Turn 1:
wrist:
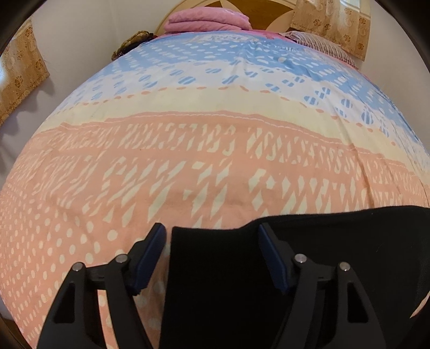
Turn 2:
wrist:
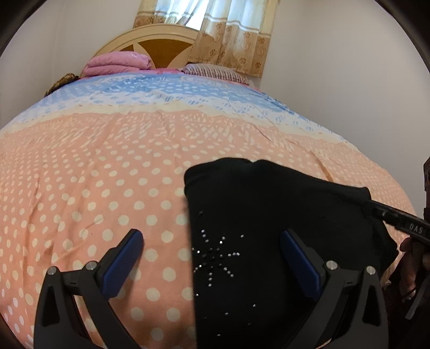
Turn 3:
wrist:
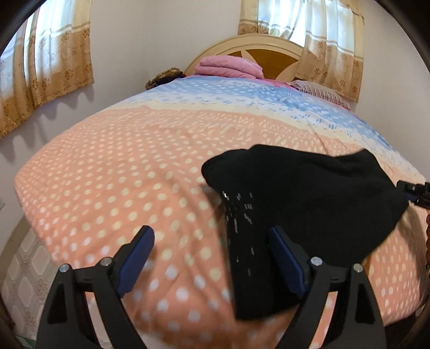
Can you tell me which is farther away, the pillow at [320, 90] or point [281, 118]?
pillow at [320, 90]
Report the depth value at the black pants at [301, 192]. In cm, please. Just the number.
13.2
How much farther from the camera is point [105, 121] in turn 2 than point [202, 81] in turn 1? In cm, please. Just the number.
4.3
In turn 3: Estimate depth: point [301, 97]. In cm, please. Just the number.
81.1
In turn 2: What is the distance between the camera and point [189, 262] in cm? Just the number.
11.7
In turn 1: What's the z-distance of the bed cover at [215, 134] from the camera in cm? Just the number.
17.2
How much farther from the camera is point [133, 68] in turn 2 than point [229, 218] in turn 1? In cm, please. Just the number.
88.2
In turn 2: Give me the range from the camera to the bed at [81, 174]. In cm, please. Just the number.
16.3
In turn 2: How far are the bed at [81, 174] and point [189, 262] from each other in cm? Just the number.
17.3
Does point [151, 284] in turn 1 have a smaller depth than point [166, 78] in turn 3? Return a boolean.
True
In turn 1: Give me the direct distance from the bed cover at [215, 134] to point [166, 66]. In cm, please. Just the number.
28.3
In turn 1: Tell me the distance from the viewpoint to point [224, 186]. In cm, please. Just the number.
14.0
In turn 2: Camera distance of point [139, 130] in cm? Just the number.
26.2
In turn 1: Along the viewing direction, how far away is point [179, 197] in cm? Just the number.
13.5
